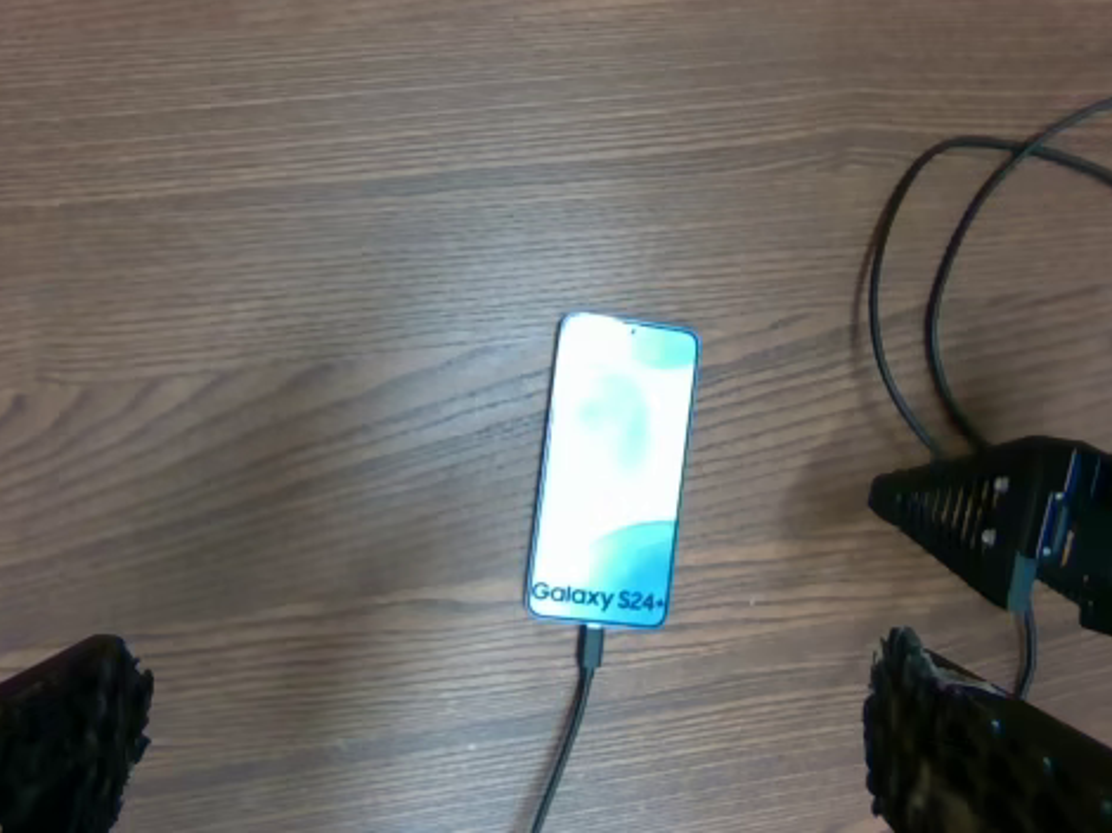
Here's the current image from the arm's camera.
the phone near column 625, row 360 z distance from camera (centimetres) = 40
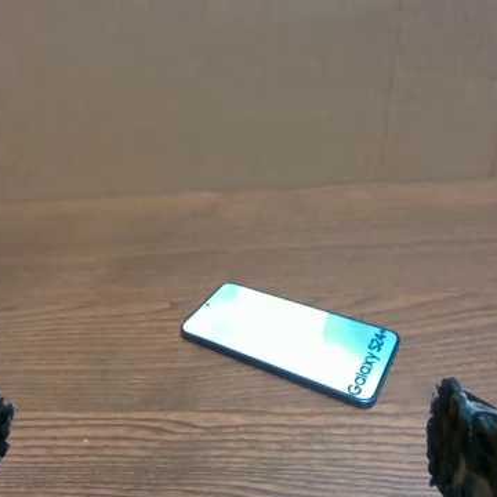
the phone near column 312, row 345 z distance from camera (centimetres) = 33
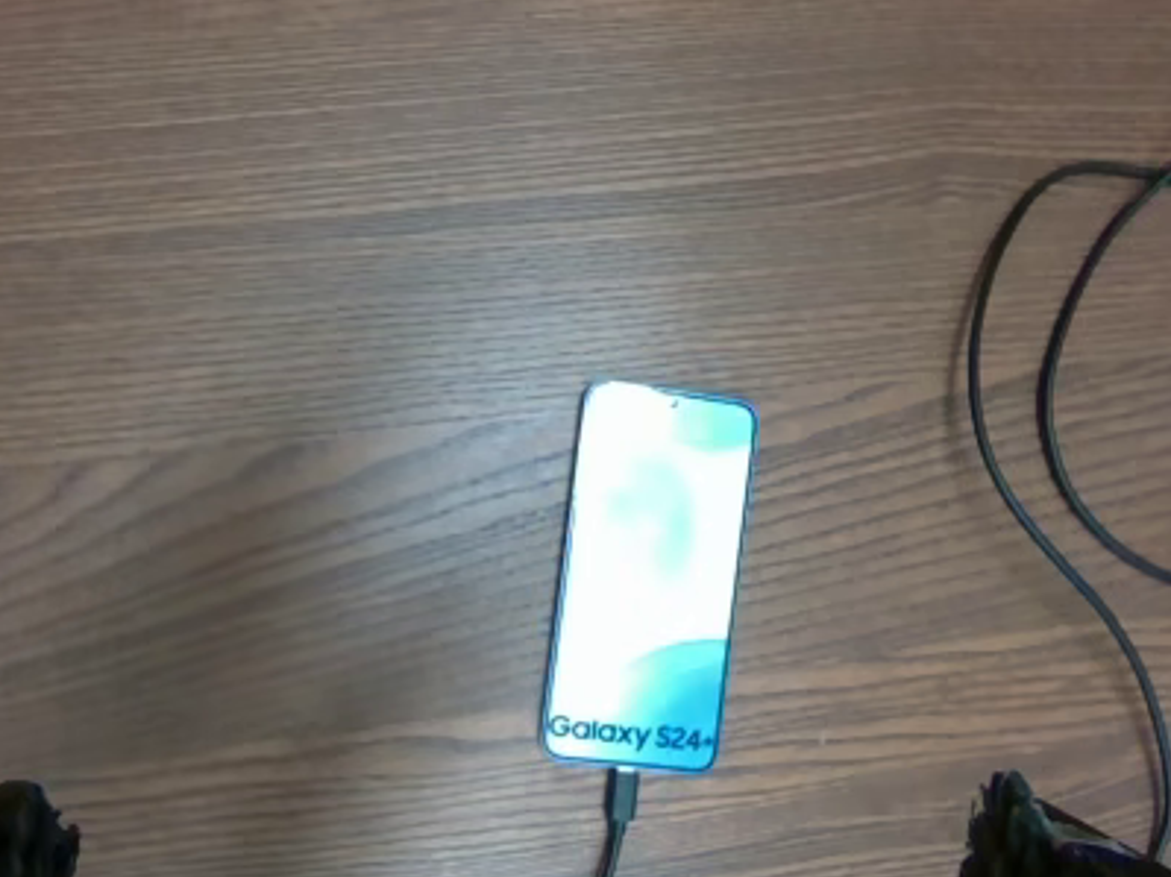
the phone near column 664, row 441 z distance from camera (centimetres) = 40
